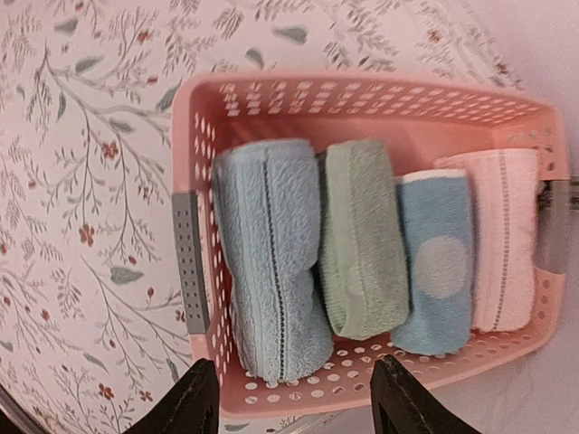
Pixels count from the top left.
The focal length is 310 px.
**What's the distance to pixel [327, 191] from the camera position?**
192 mm.

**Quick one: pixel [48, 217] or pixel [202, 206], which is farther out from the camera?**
Pixel [48, 217].

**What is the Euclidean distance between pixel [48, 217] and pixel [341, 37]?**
310 mm.

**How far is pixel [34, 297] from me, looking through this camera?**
223 mm.

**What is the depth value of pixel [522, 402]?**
169 mm.

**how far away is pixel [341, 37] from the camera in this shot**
240 mm.

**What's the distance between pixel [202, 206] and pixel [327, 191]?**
77 mm.

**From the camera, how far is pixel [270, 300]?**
179 mm.

